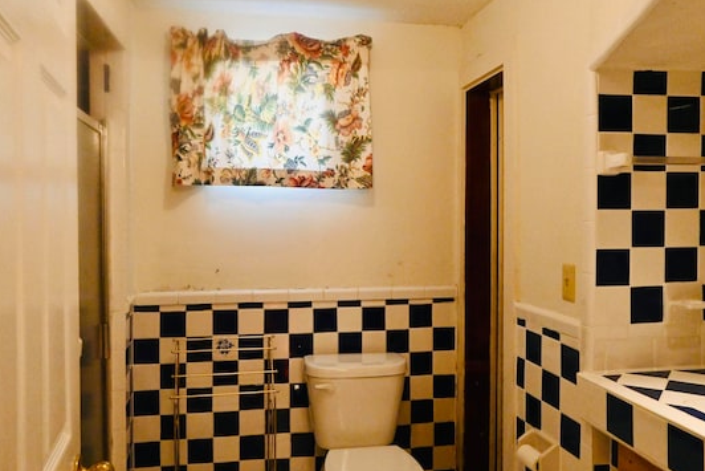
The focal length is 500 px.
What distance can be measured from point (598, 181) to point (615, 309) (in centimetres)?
37

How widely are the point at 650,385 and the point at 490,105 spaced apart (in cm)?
137

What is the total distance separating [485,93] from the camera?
228 centimetres

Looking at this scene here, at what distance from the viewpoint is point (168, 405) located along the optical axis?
2086 mm

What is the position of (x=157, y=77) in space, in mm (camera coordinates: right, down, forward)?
(-827, -667, 2077)

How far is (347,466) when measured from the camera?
6.18ft

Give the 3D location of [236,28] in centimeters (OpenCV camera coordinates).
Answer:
(-50, -89, 213)

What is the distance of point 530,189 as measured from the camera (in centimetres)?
179

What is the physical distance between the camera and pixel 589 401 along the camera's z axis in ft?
4.73

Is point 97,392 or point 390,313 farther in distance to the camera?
point 390,313

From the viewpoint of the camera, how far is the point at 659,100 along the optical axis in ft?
4.89

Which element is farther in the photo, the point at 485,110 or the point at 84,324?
the point at 485,110

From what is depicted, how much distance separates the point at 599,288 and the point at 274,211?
129 cm

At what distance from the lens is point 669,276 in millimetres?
1519

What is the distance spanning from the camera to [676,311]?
152cm

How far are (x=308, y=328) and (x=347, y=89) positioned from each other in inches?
41.3

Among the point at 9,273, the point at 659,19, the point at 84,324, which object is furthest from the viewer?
the point at 84,324

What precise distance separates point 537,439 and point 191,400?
1349 millimetres

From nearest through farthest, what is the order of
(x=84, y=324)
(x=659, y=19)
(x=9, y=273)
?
(x=9, y=273) < (x=659, y=19) < (x=84, y=324)

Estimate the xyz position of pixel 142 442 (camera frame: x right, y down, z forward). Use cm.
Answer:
(-88, 86, 207)

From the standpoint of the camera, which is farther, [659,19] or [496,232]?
[496,232]

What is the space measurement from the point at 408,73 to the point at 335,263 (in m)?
0.93

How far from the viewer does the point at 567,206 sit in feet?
5.21
